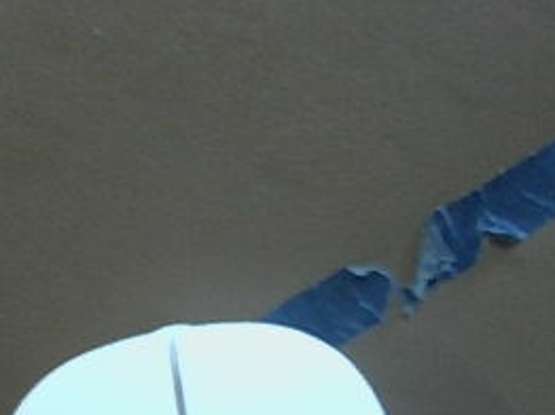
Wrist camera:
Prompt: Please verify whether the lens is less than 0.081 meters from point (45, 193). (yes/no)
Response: no

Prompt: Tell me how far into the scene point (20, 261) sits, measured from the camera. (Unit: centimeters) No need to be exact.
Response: 14 centimeters

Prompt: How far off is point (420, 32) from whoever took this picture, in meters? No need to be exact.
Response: 0.14 meters

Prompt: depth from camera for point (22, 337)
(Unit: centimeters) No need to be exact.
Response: 14 centimeters

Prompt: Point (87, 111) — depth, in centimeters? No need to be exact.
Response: 14 centimeters

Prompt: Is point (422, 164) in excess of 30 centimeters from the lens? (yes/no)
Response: no

